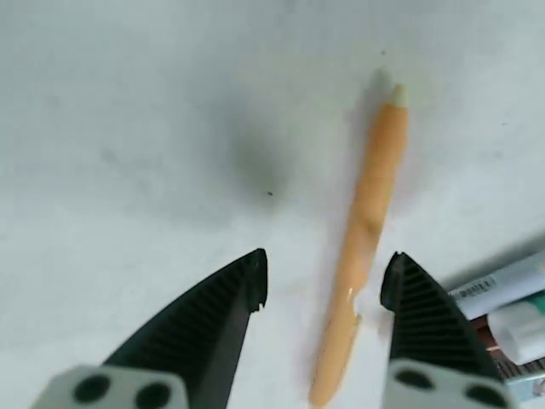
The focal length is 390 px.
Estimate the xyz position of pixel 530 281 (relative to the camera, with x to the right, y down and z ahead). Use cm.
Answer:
(12.3, 3.9, 18.1)

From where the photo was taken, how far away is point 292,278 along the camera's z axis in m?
0.18

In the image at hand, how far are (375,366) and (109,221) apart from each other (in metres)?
0.17

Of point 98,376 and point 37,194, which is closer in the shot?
point 98,376

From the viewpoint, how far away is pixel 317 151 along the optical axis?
6.01 inches

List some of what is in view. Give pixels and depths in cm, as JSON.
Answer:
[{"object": "orange pen", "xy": [365, 231], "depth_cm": 16.5}]

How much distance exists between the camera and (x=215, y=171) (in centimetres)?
15.1

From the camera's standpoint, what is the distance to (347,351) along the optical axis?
8.19 inches

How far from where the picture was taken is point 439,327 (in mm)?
96

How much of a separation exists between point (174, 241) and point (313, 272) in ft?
0.22

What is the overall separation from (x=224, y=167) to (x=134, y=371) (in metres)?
0.09

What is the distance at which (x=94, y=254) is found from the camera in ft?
0.53

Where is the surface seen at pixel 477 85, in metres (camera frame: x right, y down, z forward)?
(0.079, -0.043, 0.146)

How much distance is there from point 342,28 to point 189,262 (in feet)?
0.36

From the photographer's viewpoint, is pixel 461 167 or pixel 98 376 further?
pixel 461 167

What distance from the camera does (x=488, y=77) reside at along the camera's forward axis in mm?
145

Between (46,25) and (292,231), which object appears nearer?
(46,25)

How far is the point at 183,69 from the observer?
0.428 ft
